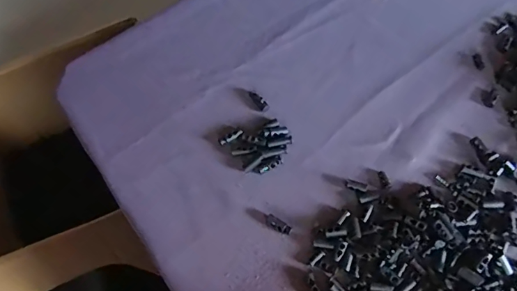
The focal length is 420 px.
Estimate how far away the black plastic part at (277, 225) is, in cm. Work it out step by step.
Endpoints: (265, 216), (290, 232)
True size ≈ 2.6 cm
Size in pixels = √((290 − 265)² + (232 − 216)²) = 30 px
Depth = focal length × true size / size in pixels = 420 × 2.6 / 30 = 36.4 cm
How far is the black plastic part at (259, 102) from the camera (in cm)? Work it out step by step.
Endpoints: (249, 91), (265, 111)
True size ≈ 2.5 cm
Size in pixels = √((265 − 249)² + (111 − 91)²) = 26 px
Depth = focal length × true size / size in pixels = 420 × 2.5 / 26 = 40.4 cm
